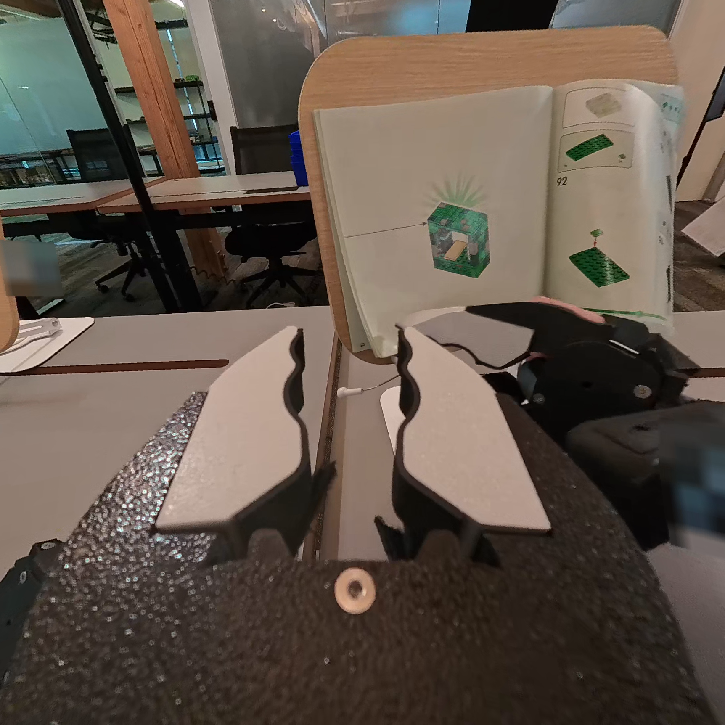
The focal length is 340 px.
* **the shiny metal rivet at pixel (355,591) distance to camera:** 53 millimetres
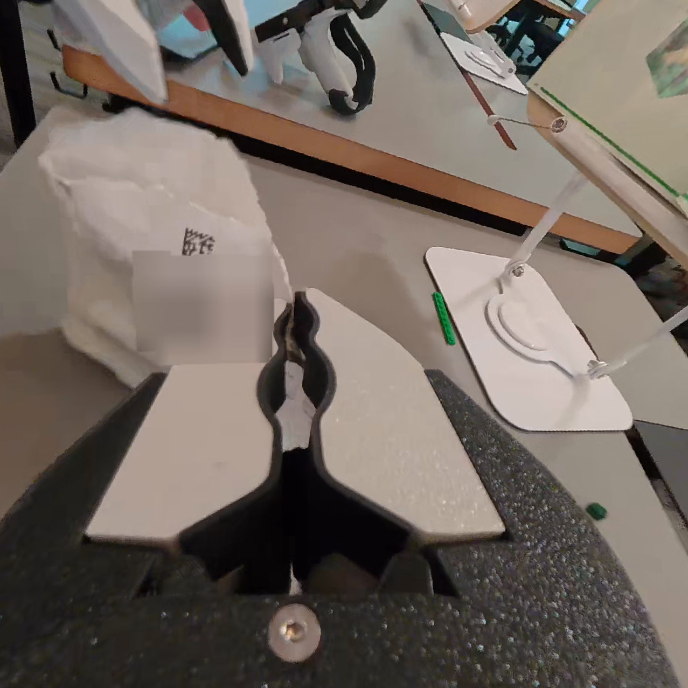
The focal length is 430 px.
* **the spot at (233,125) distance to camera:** 458 millimetres
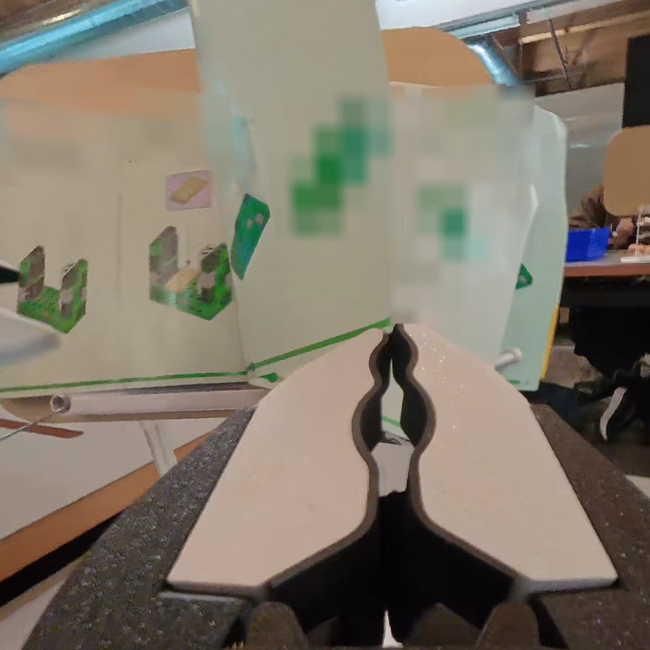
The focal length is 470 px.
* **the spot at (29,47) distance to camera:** 4513 millimetres
